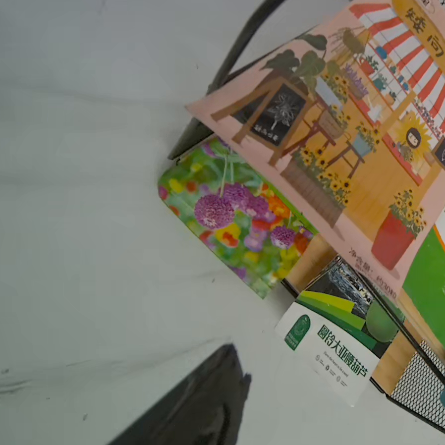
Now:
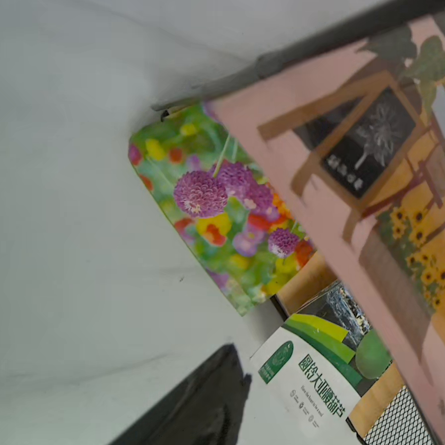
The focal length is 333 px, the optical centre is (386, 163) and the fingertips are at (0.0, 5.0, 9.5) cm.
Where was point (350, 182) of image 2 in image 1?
[270, 137]
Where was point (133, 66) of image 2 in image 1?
[150, 133]
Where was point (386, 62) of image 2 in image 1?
[279, 71]
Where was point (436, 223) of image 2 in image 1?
[333, 154]
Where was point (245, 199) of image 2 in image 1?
[247, 210]
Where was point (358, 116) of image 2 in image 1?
[267, 102]
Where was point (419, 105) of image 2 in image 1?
[306, 90]
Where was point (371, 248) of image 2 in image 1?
[291, 171]
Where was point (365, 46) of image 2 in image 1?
[265, 66]
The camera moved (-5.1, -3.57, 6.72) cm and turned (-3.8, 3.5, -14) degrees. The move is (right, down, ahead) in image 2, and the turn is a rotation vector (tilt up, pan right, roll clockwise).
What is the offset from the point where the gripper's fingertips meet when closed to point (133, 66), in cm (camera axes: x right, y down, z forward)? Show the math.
Match in image 1: (150, 133)
Lens distortion: small, but non-square pixels can throw off triangulation
Depth: about 17.9 cm
Right of the camera: about -13.7 cm
Down from the camera: about -4.9 cm
From the fingertips = (right, down, depth) - fingertips = (-13.7, -4.9, 17.9) - (0.0, 5.0, 9.5) = (-13.7, -9.9, 8.4) cm
If I closed now, would that point be between the fingertips? no
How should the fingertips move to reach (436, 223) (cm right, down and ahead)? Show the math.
Match in image 1: (333, 154)
Lens distortion: small
Without the rotation = (333, 154) rotated by (3.8, -3.5, 14) degrees = (318, 117)
Parallax in x = 318 - 436 = -118 px
Pixels from centre = 318 - 386 = -68 px
Depth = (focal length * move right - pixels from centre * move ahead) / parallax = (333 * (-5.1) - (-68) * 6.72) / (-118) = (-1698.3 - (-456.96)) / (-118) = -1241.34 / (-118) = 10.5 cm
Right of the camera = (x - centre x) * depth / focal length = (436 - 386) * 10.5 / 333 = 1.6 cm
Down from the camera = (y - centre y) * depth / focal length = (223 - 163) * 10.5 / 333 = 1.9 cm
From the fingertips = (right, down, depth) - fingertips = (1.6, 1.9, 10.5) - (0.0, 5.0, 9.5) = (1.6, -3.1, 1.0) cm
If I closed now, would that point be between the fingertips? no
